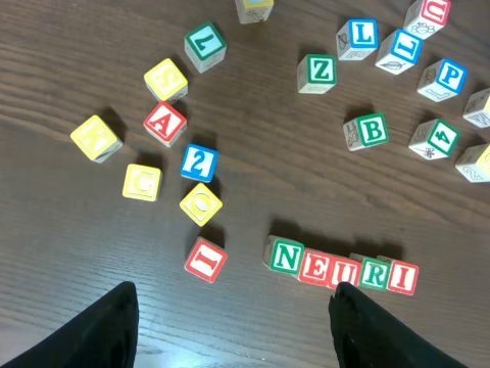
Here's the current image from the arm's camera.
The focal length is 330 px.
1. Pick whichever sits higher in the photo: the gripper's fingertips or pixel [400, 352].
The gripper's fingertips
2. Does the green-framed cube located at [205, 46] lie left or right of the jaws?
Left
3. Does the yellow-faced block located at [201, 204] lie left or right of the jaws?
Left
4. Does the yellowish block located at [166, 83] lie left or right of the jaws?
Left
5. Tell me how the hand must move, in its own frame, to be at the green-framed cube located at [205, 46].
Left by 1.0 inches / up by 2.0 inches / forward by 10.5 inches
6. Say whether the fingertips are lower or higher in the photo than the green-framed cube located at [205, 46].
Lower
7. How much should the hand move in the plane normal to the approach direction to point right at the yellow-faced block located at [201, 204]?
Left by 1.1 inches / down by 3.1 inches
